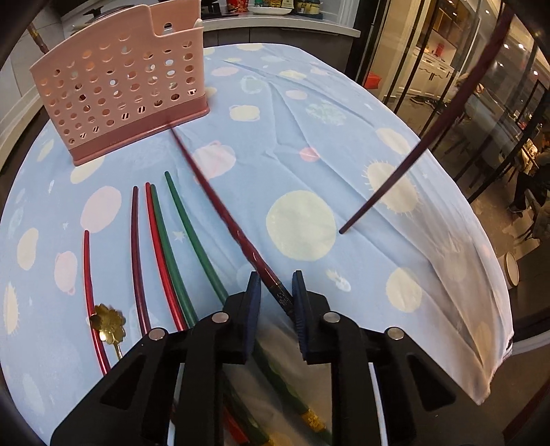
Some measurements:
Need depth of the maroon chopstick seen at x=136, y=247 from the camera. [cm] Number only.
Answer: 12.5
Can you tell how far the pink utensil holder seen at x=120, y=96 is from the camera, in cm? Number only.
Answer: 13.4
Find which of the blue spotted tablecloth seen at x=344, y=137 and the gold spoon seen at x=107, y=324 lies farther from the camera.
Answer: blue spotted tablecloth
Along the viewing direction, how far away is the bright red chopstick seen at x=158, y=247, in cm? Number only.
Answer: 12.6
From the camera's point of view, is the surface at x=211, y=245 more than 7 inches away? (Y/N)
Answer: N
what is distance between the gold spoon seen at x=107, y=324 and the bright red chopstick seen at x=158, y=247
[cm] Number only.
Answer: 6.6
